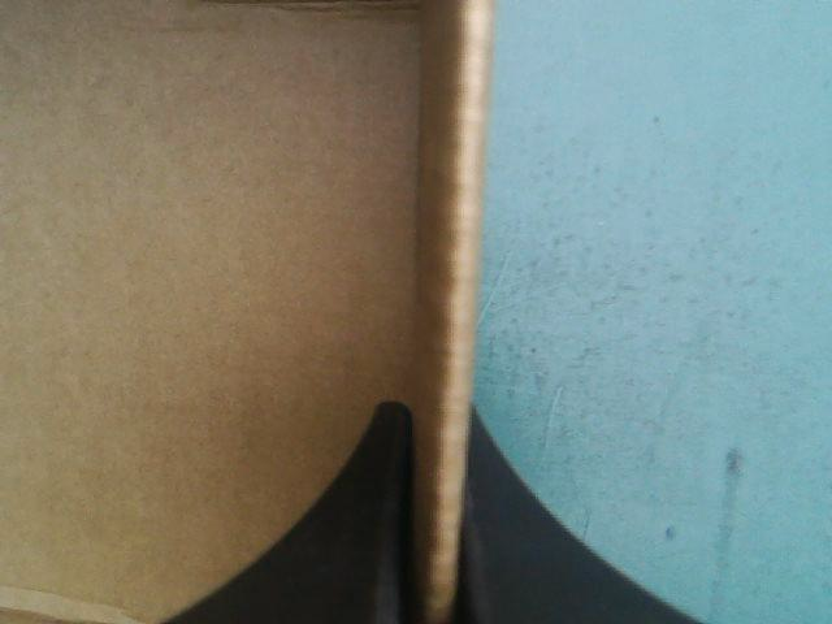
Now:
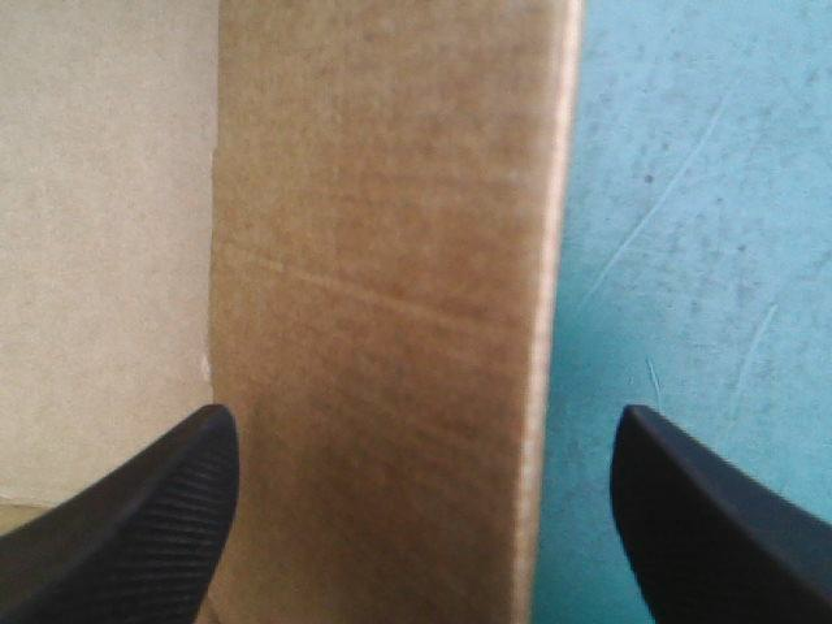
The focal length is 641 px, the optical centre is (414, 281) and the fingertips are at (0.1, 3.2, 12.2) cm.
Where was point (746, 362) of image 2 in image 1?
[549, 428]
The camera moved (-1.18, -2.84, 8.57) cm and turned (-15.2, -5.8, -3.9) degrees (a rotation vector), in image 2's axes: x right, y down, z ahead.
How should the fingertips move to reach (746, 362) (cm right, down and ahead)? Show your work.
Match in image 1: (549, 428)
Lens distortion: small
Corrected for the turn = (549, 428) rotated by (15.2, 5.8, 3.9) degrees = (610, 268)
Disparity in x = 610 - 746 = -136 px
Pixels from centre = 610 - 414 = 196 px
Depth = (focal length · move right - pixels from centre · move ahead) / disparity = (641 · (-1.18) - 196 · 8.57) / (-136) = (-756.38 - 1679.72) / (-136) = -2436.1 / (-136) = 17.9 cm
Right of the camera = (x - centre x) · depth / focal length = (746 - 414) · 17.9 / 641 = 9.3 cm
Down from the camera = (y - centre y) · depth / focal length = (362 - 281) · 17.9 / 641 = 2.3 cm
Offset = (right, down, depth) - fingertips = (9.3, 2.3, 17.9) - (0.1, 3.2, 12.2) = (9.2, -0.9, 5.7) cm
Between the fingers? no
